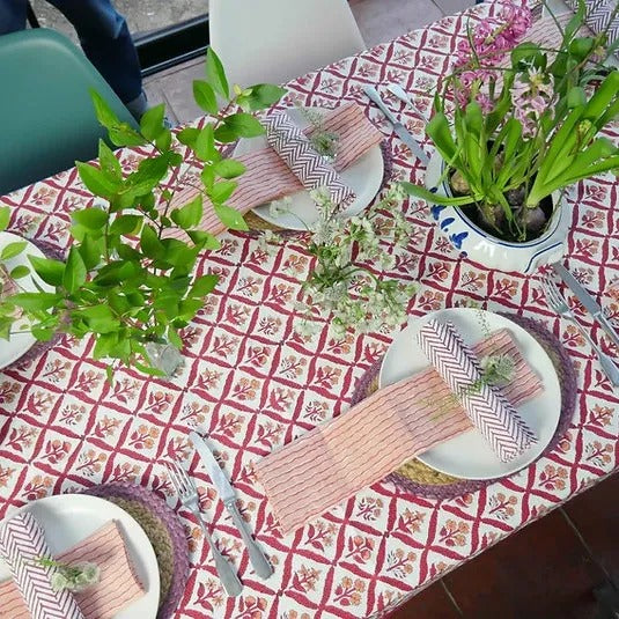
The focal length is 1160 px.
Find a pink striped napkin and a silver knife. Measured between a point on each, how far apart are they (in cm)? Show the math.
Pink striped napkin: pixel (376, 439), depth ~ 157.5 cm
Silver knife: pixel (230, 505), depth ~ 155.8 cm
Offset across the image ~ 21.5 cm
Depth offset = 157.5 - 155.8 = 1.7 cm
Distance = sqrt(offset across the image**2 + depth offset**2) = sqrt(21.5**2 + 1.7**2) = 21.6 cm
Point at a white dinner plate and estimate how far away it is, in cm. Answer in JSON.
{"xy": [473, 442], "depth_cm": 159.1}
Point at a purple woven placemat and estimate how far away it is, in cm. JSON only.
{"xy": [561, 427], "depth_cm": 160.4}
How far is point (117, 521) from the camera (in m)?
1.54
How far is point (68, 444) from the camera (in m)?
1.60
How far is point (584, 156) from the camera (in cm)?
149.6
